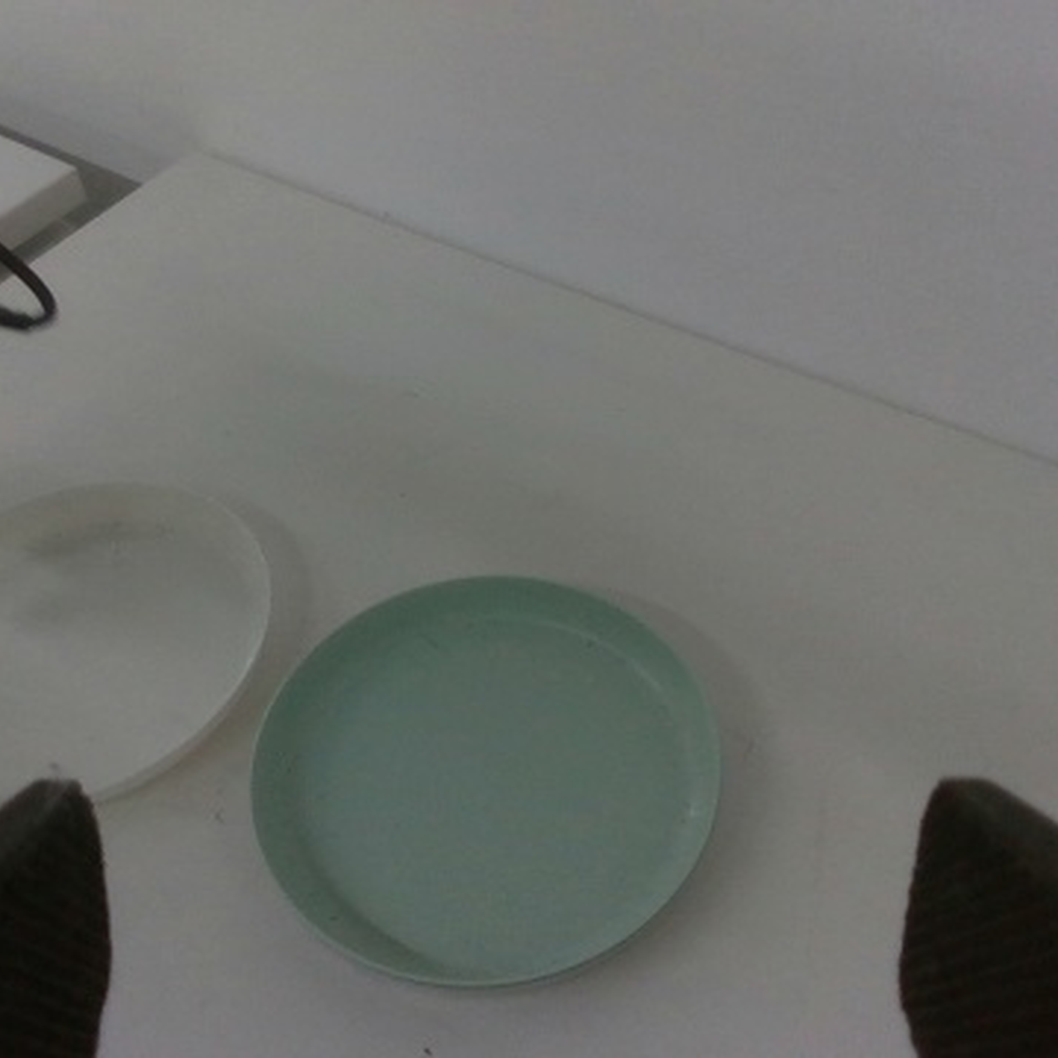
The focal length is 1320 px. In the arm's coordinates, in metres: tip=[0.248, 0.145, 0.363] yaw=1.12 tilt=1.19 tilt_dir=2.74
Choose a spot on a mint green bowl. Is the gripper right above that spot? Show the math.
Mint green bowl: at (486, 750)
Spot straight below the gripper: below the image
Offset right in the image: about -0.027 m
Offset up in the image: about 0.280 m
Image right, in the arm's axes = (cos(yaw), sin(yaw)) = (cos(1.12), sin(1.12)) = (0.436, 0.900)
Image up, in the arm's axes = (-sin(yaw), cos(yaw)) = (-0.900, 0.436)
Move = offset right * image right + offset up * image up = -0.027 * (0.436, 0.900) + 0.280 * (-0.900, 0.436) = (-0.264, 0.098) m
Target = tip + move = (0.248, 0.145) + (-0.264, 0.098) = (-0.016, 0.243) m
Length of the move = sqrt((-0.264)^2 + 0.098^2) = 0.282 m
Lined up (within 0.02 m)? 0.282 >= 0.02, so no
